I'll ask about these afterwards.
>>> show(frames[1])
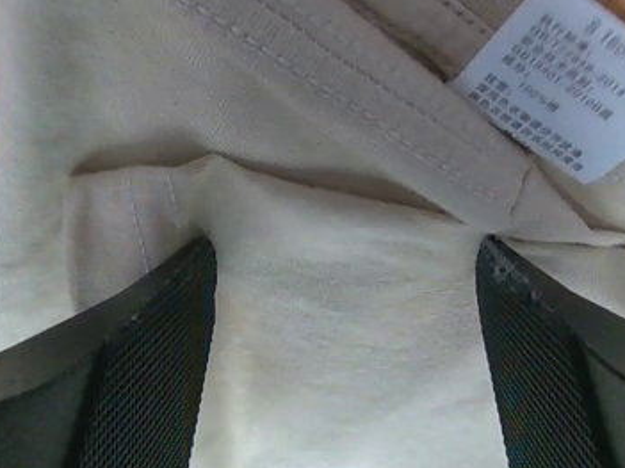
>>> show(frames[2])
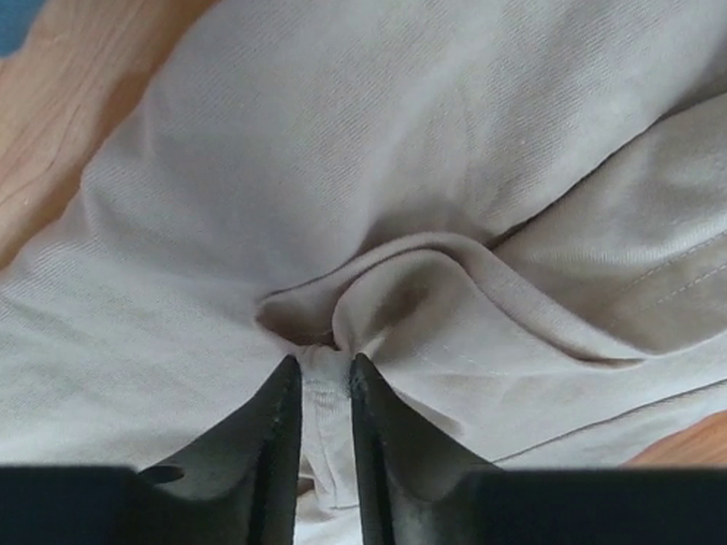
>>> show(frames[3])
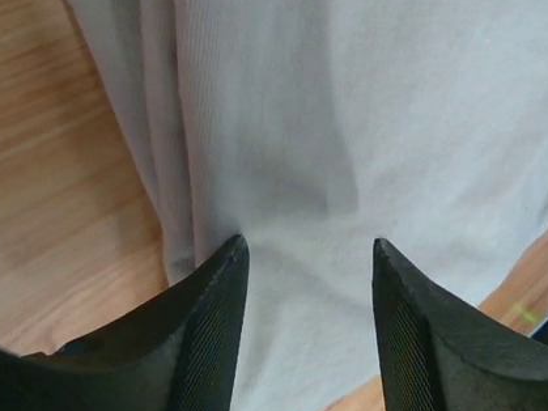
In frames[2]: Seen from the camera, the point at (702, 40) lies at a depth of 12 centimeters.
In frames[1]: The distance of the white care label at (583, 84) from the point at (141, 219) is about 9 centimeters.
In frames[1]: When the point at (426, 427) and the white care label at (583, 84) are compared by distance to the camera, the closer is the white care label at (583, 84).
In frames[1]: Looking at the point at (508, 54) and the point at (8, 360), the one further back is the point at (508, 54).
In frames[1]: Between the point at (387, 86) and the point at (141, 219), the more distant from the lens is the point at (141, 219).
